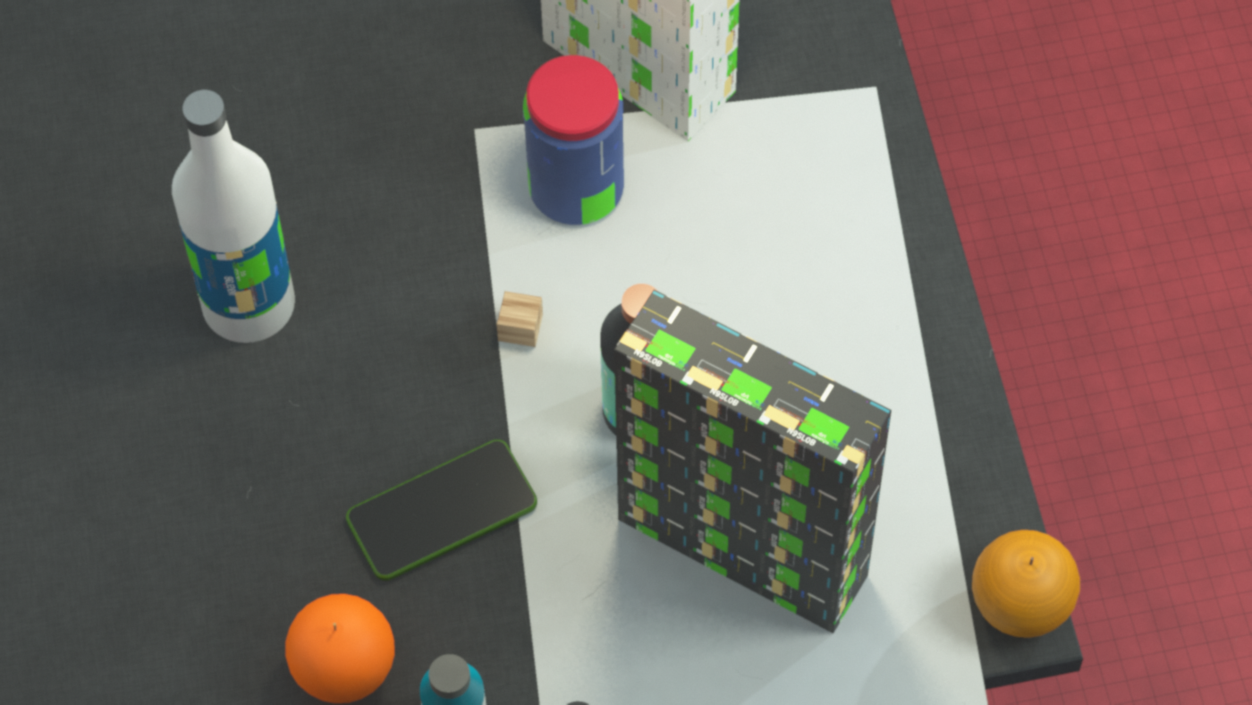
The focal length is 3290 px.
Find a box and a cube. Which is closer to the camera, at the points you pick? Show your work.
Box: pixel (747, 460), depth ≈ 236.8 cm
Cube: pixel (520, 318), depth ≈ 264.3 cm
Depths: 236.8 < 264.3
Closer to the camera: box
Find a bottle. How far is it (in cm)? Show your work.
Pixel: (231, 228)
Edges: (180, 227), (276, 203)
Apparent span = sqrt((276 - 180)^2 + (227 - 203)^2) = 99 px
Real span ≈ 7.5 cm
Depth = focal length * real span / apparent span = 3290 * 7.5 / 99 = 249.2 cm
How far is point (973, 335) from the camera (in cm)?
266.8
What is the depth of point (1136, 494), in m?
3.477
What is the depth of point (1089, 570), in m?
3.437
